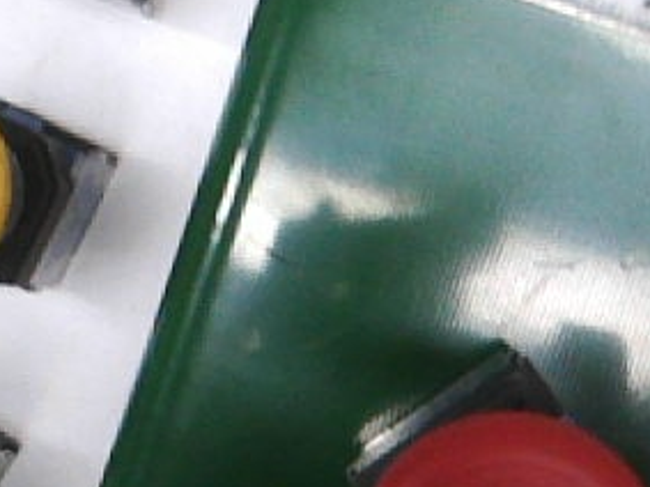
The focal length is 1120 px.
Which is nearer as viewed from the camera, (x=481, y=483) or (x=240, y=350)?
(x=481, y=483)

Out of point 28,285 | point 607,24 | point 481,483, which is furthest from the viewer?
point 28,285

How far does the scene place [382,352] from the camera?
20.9cm

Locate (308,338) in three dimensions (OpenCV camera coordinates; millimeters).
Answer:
(-3, 18, 210)

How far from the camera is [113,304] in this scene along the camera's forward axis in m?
0.283

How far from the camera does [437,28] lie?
208 millimetres

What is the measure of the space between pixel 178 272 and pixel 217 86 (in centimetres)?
7.9

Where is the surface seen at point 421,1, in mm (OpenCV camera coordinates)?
(18, -45, 208)

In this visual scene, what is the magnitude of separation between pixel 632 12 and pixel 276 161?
7.1 cm

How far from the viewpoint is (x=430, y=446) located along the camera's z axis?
0.475ft

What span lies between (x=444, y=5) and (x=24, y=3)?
124 millimetres

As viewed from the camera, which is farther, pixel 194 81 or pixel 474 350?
pixel 194 81

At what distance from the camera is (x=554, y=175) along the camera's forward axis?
0.206 meters

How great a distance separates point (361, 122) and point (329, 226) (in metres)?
0.020

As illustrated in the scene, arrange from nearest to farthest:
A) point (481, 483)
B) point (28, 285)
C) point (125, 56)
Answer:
1. point (481, 483)
2. point (28, 285)
3. point (125, 56)

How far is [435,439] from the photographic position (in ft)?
0.479

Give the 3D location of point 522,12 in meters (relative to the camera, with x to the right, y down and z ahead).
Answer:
(0.036, -0.042, 0.206)

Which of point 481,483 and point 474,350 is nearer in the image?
point 481,483

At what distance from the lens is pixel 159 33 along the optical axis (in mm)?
282

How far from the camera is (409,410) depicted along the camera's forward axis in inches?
8.20

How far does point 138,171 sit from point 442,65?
0.334 feet

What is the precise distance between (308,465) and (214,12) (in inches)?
4.89

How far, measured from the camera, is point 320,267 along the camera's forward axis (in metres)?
0.210
